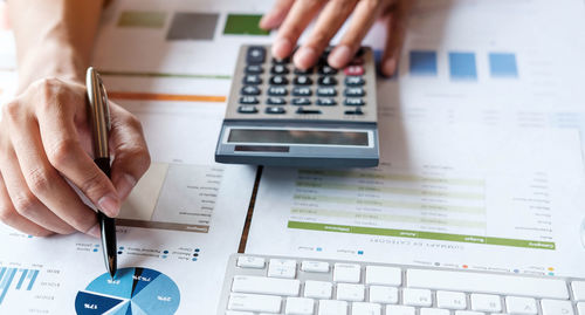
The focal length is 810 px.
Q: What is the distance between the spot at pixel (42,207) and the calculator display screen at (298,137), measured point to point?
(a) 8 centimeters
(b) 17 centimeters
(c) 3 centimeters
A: b
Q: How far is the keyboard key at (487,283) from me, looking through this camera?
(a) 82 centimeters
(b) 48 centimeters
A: b
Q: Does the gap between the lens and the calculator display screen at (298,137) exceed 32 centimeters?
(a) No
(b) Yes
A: b
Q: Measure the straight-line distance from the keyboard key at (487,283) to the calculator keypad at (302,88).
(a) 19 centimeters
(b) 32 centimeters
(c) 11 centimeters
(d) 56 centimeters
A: a
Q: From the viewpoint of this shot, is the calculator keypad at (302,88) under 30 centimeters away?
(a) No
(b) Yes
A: a
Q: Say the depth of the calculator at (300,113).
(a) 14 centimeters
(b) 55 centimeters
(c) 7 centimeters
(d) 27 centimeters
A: b
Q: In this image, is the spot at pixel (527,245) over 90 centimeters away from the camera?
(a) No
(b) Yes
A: a
